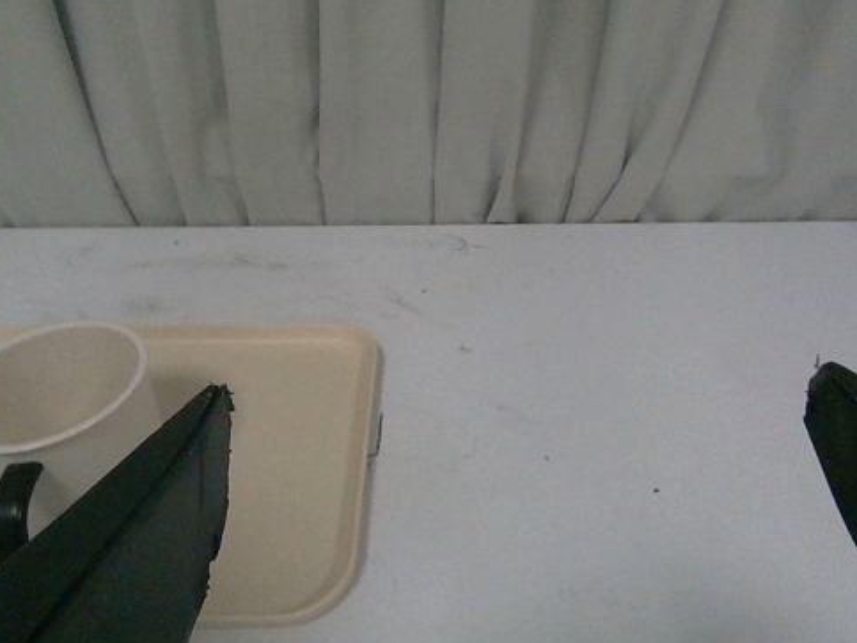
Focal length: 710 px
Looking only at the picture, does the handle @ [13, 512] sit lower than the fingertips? yes
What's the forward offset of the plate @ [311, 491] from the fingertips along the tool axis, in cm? around 19.6 centimetres
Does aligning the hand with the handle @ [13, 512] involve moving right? no
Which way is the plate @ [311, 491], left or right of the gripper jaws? left
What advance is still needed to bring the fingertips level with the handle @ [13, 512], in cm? around 12.4 centimetres
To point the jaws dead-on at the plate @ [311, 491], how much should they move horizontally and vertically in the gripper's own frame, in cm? left by 7.8 centimetres, down by 25.8 centimetres
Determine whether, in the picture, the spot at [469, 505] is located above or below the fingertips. below
